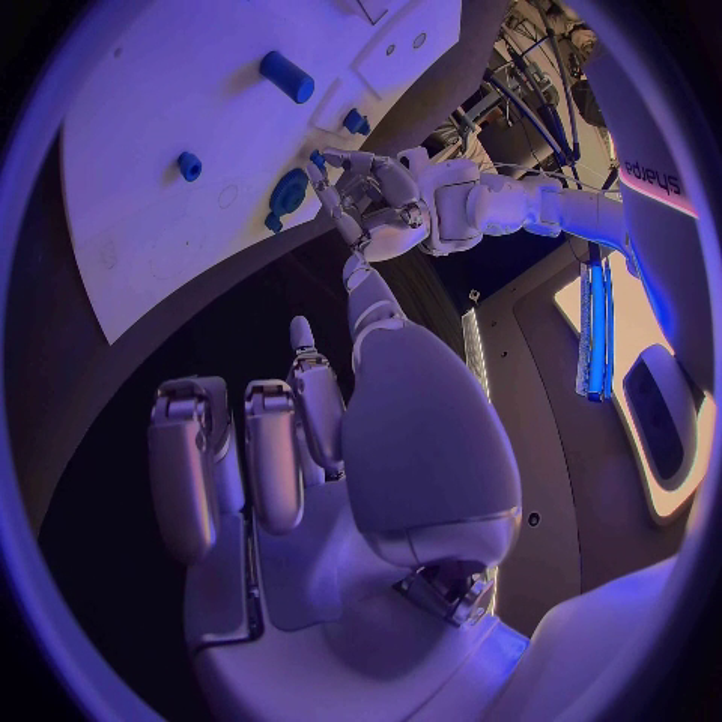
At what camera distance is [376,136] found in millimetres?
296

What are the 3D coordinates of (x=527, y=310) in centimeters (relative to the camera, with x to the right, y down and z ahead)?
(215.5, -49.7, 197.7)

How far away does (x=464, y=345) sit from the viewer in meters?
2.526

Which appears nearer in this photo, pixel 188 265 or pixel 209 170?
pixel 209 170

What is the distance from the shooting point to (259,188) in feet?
0.602

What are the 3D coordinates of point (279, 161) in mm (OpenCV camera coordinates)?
(-85, -175, 173)

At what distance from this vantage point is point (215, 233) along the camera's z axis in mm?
175

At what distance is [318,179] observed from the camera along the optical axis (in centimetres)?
20.8

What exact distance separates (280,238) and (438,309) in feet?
6.722

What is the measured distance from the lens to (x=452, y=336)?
2.192m

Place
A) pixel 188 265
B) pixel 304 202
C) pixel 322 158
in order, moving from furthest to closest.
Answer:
pixel 304 202 → pixel 322 158 → pixel 188 265

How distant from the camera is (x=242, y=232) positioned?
21.9cm

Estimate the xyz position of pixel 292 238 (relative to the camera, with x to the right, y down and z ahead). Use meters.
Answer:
(-0.137, -0.211, 0.397)

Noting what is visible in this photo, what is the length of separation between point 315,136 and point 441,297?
242.5 cm

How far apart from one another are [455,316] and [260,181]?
9.254ft

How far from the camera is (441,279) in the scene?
2.562 metres

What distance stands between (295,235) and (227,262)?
0.191 m

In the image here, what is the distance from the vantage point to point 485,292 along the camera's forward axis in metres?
2.604

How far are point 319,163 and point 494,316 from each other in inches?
114.55

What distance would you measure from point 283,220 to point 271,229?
0.191 feet

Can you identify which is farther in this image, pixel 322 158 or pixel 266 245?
pixel 266 245

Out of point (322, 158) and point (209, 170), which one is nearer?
point (209, 170)

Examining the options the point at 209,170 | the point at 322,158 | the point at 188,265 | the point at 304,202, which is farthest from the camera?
the point at 304,202
